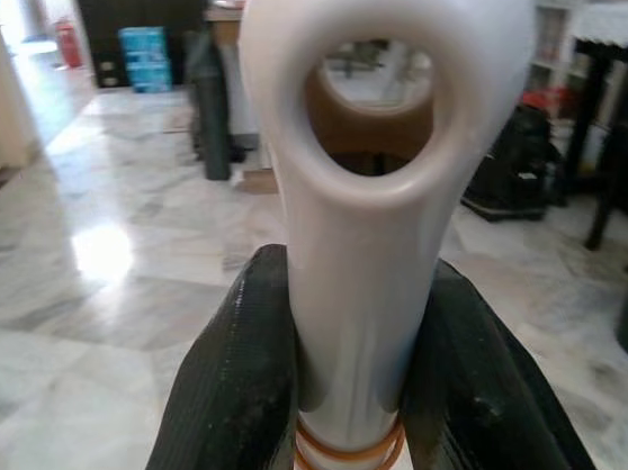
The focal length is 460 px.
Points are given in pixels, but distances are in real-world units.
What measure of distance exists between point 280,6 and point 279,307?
0.041 m

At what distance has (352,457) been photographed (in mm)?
88

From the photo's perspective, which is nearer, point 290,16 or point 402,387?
point 290,16

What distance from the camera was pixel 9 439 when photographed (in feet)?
2.916

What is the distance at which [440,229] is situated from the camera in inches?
2.44

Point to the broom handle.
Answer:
(364, 187)

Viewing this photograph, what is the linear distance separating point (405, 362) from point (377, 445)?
0.025 meters

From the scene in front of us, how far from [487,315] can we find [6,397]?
1163 millimetres

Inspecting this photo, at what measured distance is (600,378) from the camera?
40.16 inches

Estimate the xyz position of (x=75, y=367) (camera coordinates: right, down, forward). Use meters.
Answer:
(-0.541, 0.301, 1.033)

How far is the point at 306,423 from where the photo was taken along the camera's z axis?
8.2cm

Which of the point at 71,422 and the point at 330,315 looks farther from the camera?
the point at 71,422

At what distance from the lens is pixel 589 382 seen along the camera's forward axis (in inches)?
39.75

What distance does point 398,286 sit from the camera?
6.0 centimetres

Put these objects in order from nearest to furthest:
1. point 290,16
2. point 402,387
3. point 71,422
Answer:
point 290,16 < point 402,387 < point 71,422

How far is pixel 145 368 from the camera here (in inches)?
40.62

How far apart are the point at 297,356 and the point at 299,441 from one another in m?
0.024

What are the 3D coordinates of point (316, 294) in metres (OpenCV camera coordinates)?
(0.000, 0.008, 0.063)
